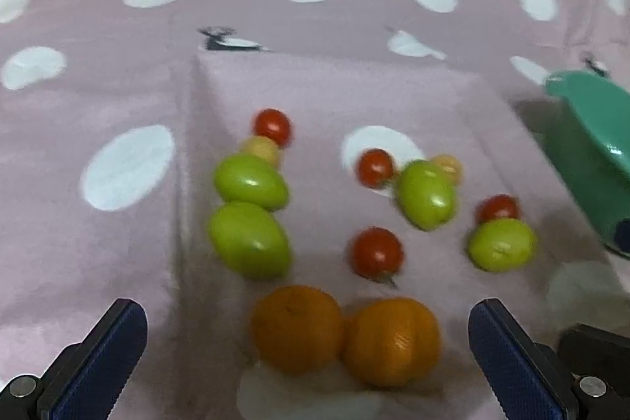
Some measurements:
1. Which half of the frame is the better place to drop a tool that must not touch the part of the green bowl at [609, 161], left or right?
left
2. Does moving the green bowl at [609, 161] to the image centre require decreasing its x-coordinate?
yes
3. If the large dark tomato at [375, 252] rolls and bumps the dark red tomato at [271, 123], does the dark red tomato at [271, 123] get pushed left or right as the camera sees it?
left
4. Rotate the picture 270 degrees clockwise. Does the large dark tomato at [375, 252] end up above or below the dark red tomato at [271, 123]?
above
